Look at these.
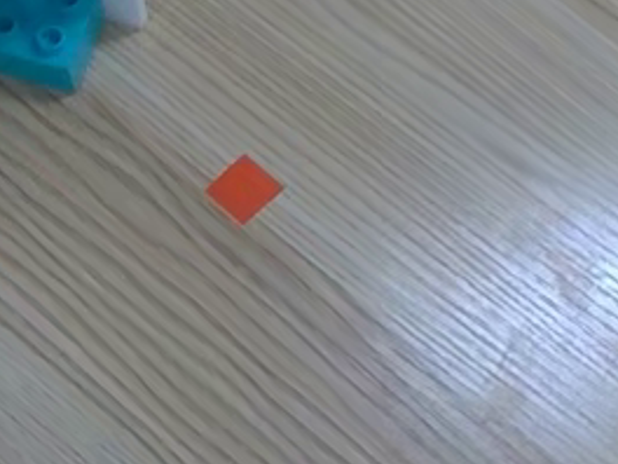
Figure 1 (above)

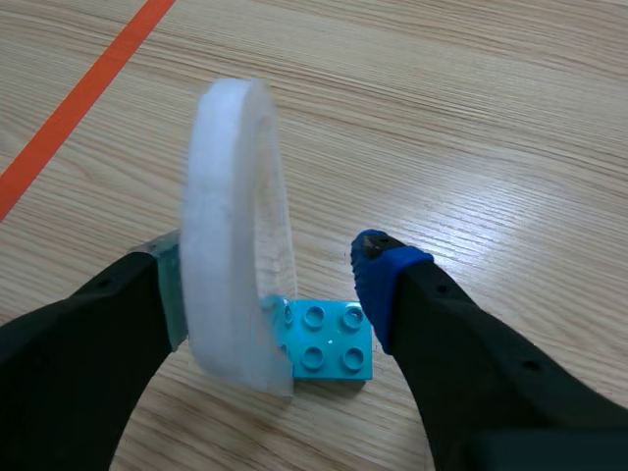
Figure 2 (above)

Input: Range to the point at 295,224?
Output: around 205 mm
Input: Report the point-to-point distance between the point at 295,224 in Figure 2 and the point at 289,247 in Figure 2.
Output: around 15 mm
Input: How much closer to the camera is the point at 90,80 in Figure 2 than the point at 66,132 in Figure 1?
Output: 77 mm
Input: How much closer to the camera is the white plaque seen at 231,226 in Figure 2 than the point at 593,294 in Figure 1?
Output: 247 mm
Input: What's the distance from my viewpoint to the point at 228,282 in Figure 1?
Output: around 314 mm
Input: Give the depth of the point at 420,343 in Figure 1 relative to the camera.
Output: around 313 mm
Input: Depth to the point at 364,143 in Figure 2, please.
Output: around 226 mm
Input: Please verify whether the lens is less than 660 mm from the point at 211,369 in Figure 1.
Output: yes
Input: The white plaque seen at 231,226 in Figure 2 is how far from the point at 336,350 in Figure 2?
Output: around 101 mm
